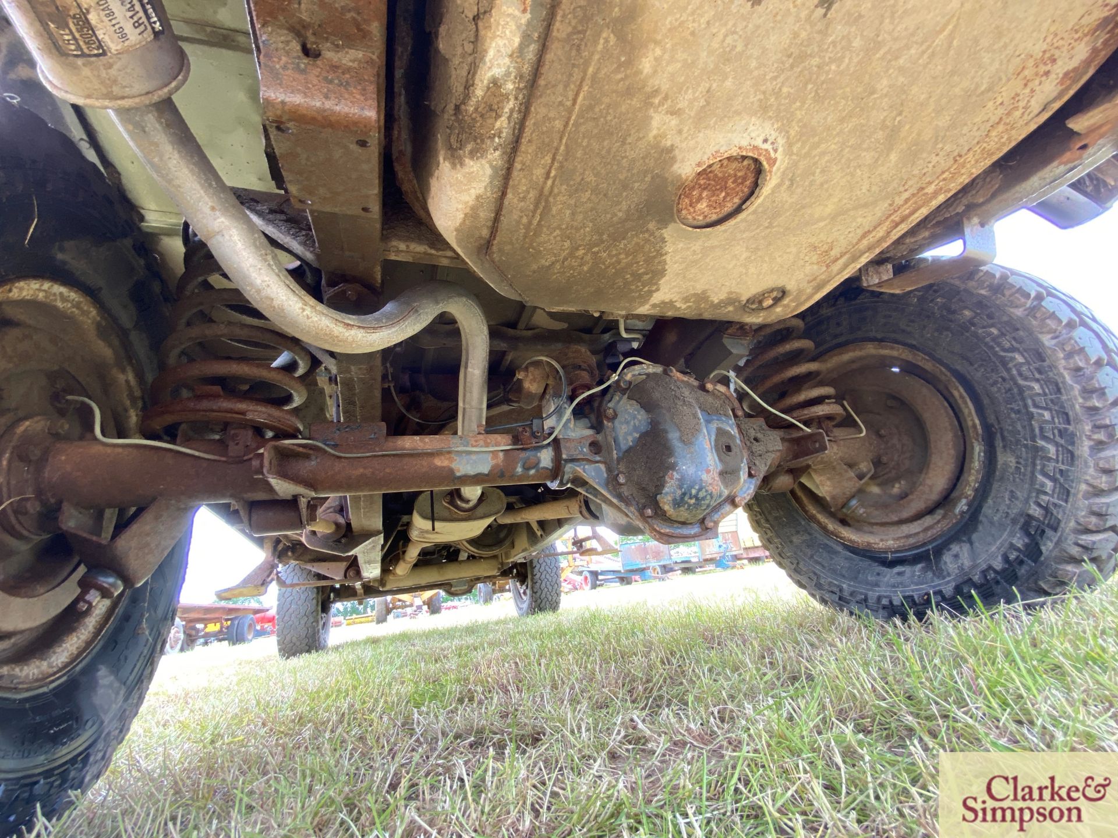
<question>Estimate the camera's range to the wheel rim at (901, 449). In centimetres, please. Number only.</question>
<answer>114.4</answer>
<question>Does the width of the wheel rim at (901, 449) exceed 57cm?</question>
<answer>nope</answer>
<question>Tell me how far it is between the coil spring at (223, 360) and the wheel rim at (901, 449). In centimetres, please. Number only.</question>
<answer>115.8</answer>
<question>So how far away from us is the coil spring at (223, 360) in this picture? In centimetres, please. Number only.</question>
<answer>82.5</answer>
